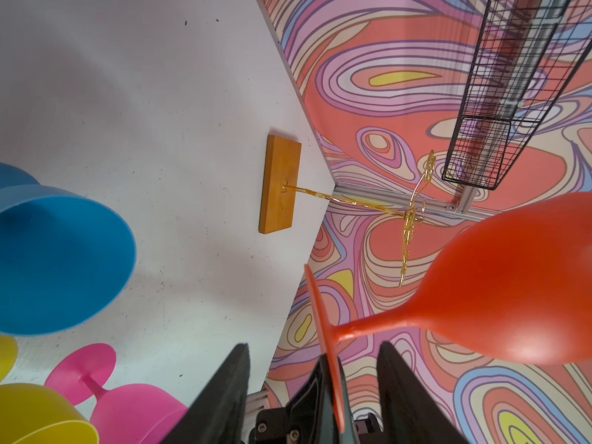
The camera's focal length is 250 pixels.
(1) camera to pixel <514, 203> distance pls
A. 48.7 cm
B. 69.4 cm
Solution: B. 69.4 cm
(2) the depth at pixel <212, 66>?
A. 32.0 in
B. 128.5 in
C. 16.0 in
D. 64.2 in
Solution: C. 16.0 in
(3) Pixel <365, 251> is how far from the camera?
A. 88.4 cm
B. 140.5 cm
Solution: A. 88.4 cm
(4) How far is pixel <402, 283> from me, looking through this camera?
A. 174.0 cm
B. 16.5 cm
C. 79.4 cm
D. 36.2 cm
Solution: C. 79.4 cm
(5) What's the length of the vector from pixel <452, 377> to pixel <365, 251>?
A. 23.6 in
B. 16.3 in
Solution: B. 16.3 in
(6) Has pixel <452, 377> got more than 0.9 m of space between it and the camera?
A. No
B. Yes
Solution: A. No
